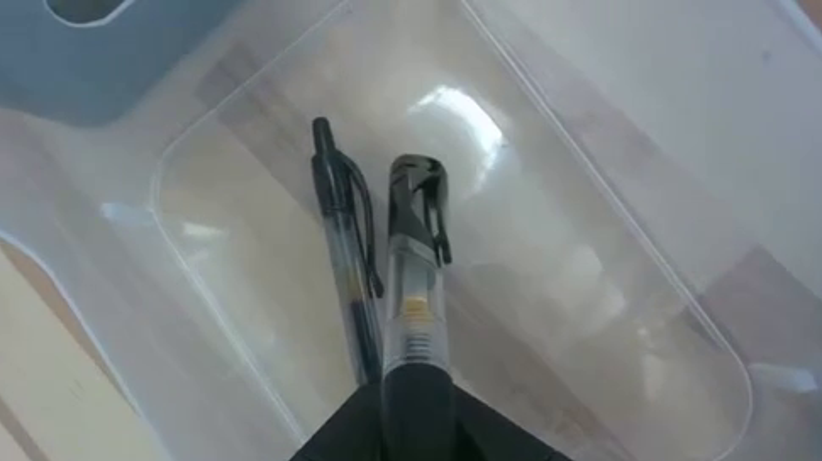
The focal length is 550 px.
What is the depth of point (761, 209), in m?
0.150
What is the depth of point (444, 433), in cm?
8.2
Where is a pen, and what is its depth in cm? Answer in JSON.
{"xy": [351, 255], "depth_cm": 16.7}
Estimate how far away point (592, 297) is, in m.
0.159
